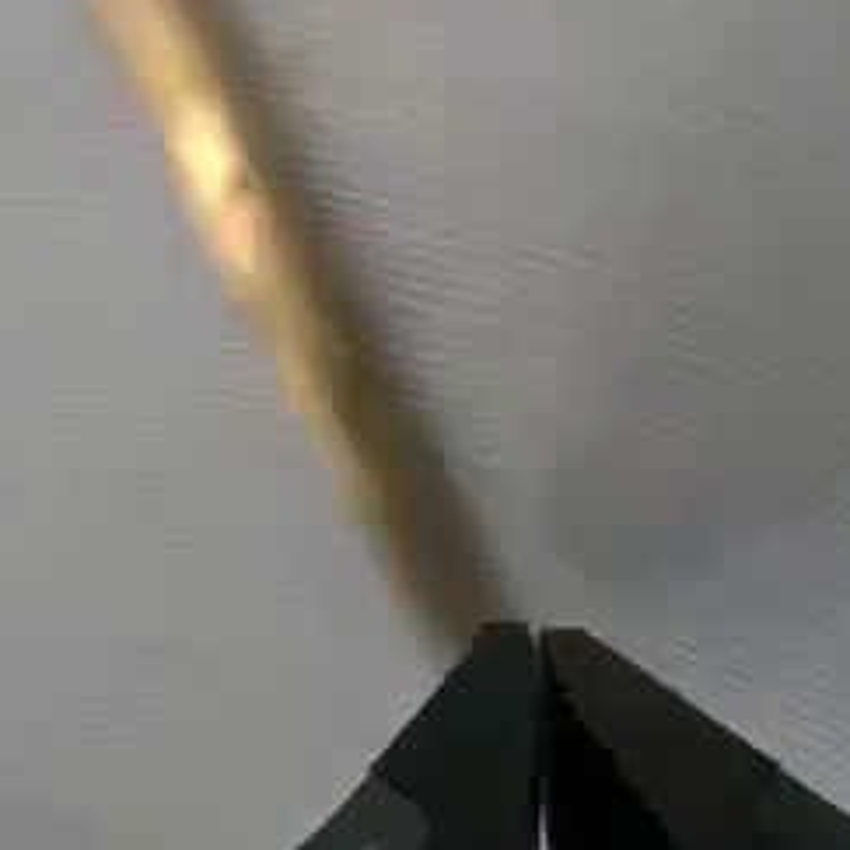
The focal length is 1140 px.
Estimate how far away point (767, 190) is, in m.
0.102
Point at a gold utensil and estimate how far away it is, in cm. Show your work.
Pixel: (243, 239)
Opposite edges: (222, 266), (307, 224)
Size in pixels = √((307 − 222)² + (266 − 224)²) = 95 px
Physical size ≈ 1.1 cm
Distance = focal length × physical size / size in pixels = 1140 × 1.1 / 95 = 13.2 cm
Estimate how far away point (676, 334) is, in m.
0.110
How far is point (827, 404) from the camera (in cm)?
10.7
